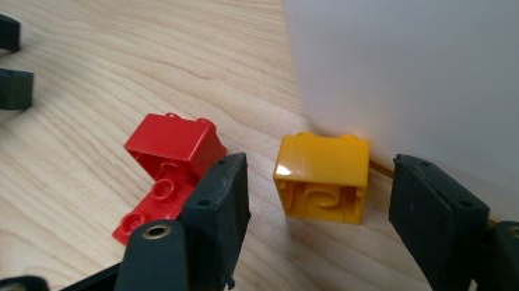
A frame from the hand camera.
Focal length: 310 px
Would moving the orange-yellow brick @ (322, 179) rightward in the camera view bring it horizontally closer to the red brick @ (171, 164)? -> no
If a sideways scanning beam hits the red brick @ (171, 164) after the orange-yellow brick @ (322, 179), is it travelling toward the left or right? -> left
